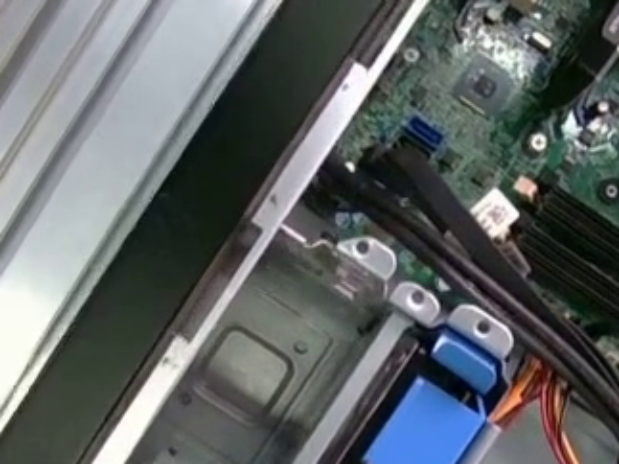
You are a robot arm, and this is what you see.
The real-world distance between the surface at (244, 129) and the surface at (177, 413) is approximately 19.7 centimeters.
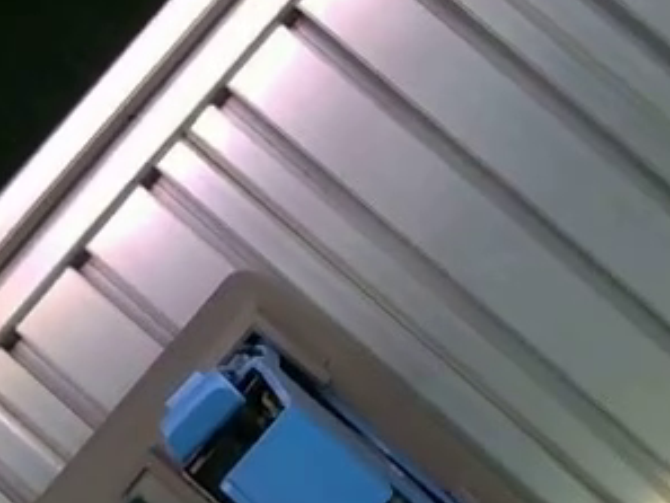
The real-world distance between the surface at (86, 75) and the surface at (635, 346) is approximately 93.8 centimeters.
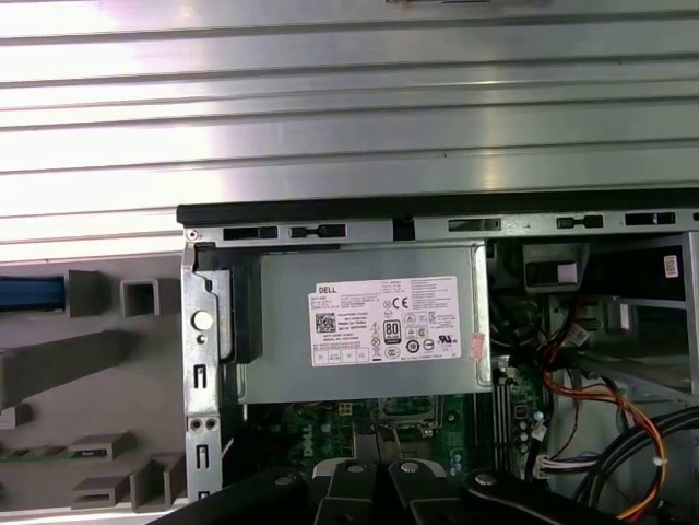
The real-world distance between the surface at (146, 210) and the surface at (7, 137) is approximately 14.0 centimeters.
